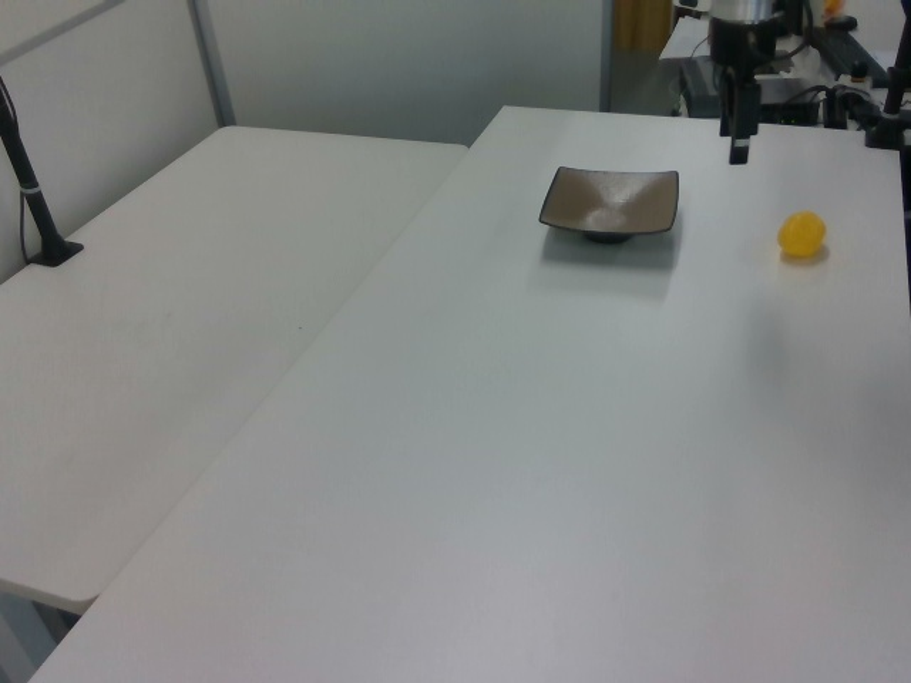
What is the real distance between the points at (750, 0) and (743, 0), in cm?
0.8
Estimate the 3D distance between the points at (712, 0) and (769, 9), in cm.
6.5
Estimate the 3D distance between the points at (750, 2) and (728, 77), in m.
0.115
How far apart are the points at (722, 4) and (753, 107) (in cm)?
12.0
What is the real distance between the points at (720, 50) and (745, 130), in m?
0.097
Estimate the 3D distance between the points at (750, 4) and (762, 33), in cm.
4.0
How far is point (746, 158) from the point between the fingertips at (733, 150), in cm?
5.1
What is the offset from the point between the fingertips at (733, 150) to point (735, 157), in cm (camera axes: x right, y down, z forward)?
-1.5, 2.0, -5.3
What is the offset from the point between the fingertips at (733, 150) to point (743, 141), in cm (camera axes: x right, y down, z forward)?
-0.9, 0.4, -6.5
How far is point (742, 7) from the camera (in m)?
0.973
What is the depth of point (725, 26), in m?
1.028
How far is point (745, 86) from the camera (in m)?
1.014
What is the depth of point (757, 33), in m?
0.992
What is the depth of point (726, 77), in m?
1.069
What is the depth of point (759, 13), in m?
0.973
